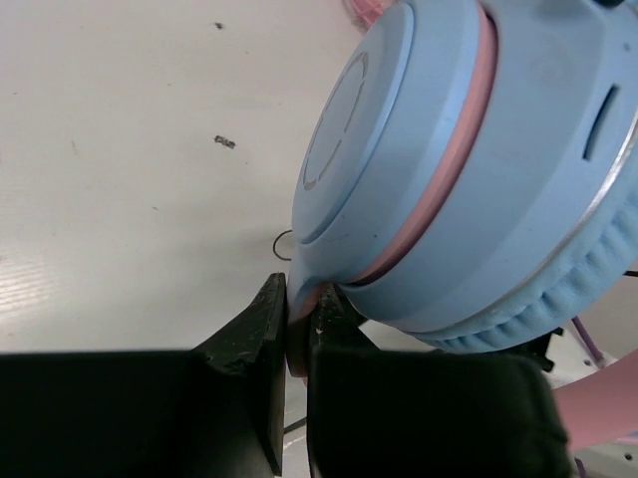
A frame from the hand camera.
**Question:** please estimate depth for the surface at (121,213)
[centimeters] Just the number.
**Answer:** 43

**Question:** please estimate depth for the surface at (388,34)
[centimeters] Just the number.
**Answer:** 9

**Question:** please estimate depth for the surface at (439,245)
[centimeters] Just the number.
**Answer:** 8

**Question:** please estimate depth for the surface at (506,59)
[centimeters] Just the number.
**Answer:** 7

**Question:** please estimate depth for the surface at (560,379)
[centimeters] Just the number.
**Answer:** 38

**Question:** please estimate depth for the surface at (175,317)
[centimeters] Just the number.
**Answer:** 45

